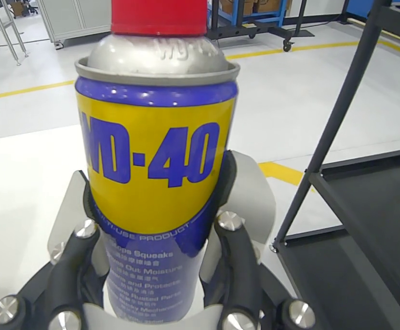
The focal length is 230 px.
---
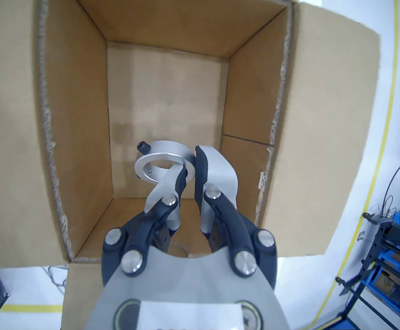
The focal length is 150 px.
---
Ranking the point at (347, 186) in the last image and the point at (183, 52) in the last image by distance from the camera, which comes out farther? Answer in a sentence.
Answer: Of the two, the point at (347, 186) in the last image and the point at (183, 52) in the last image, the farther is the point at (183, 52) in the last image.
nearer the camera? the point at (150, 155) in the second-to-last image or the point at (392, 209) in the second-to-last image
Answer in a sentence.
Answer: Weighing the point at (150, 155) in the second-to-last image against the point at (392, 209) in the second-to-last image for camera distance, the nearer is the point at (150, 155) in the second-to-last image.
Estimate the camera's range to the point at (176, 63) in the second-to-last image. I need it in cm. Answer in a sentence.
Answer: Along the camera's viewing axis, the point at (176, 63) in the second-to-last image is 7.1 centimetres out.
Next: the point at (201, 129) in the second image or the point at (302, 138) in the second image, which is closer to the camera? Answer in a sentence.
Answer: In the depth comparison of the point at (201, 129) in the second image and the point at (302, 138) in the second image, the closer one is the point at (302, 138) in the second image.
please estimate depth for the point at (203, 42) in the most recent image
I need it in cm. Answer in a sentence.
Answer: Seen from the camera, the point at (203, 42) in the most recent image lies at a depth of 22.7 centimetres.
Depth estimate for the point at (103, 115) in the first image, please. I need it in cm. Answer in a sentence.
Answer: From the lens, the point at (103, 115) in the first image is about 6.9 centimetres away.
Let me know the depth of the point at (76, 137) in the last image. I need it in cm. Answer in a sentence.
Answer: The camera sees the point at (76, 137) in the last image at a depth of 17.1 centimetres.
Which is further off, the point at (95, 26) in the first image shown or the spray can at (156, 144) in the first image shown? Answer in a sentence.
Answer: Between the point at (95, 26) in the first image shown and the spray can at (156, 144) in the first image shown, the more distant from the lens is the point at (95, 26) in the first image shown.
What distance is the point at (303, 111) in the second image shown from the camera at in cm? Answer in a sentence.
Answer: The point at (303, 111) in the second image shown is at a depth of 15.4 centimetres.
